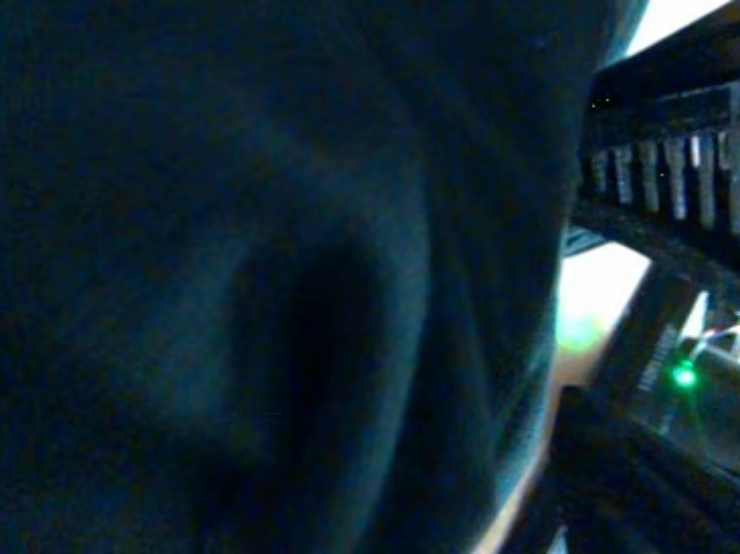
Operator: How far from the tips of my gripper is the dark fabric at (124,116)?
Robot: 5.3cm
